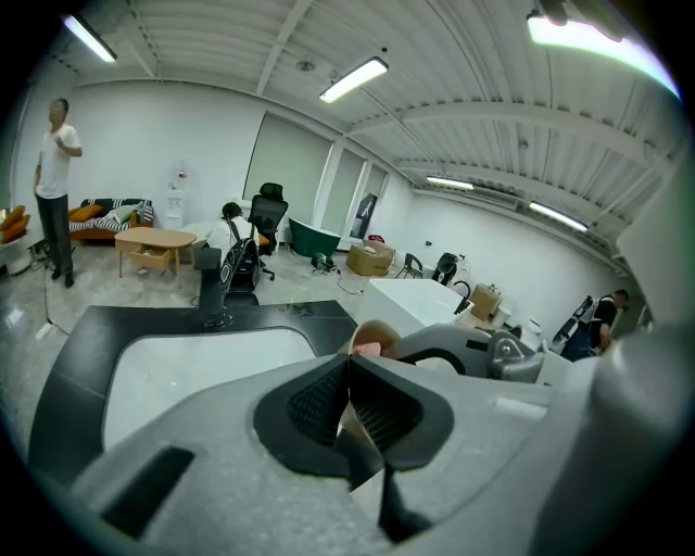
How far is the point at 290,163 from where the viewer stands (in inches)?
109.14

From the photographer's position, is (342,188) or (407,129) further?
(342,188)

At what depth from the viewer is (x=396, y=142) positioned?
9.484 ft

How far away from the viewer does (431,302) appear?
144.8 centimetres

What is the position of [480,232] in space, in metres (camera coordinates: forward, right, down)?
(3.482, 3.424, -1.024)

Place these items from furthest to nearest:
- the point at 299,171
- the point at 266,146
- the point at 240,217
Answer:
the point at 299,171, the point at 266,146, the point at 240,217

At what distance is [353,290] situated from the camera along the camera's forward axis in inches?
98.74

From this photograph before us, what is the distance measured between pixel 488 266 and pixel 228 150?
5.950 m

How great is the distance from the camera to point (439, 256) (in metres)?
4.381

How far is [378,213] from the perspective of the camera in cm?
449.4

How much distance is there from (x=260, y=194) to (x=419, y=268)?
10.985 feet

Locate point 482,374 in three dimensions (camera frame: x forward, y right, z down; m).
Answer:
(0.089, 0.100, 0.075)

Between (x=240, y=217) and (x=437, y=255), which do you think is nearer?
(x=240, y=217)

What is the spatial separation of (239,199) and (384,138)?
315.5 centimetres

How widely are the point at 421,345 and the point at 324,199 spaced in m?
3.770

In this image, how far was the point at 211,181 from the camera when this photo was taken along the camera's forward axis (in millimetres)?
2045

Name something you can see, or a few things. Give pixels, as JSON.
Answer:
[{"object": "standing person", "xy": [54, 179]}]

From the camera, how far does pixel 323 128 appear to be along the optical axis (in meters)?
2.706
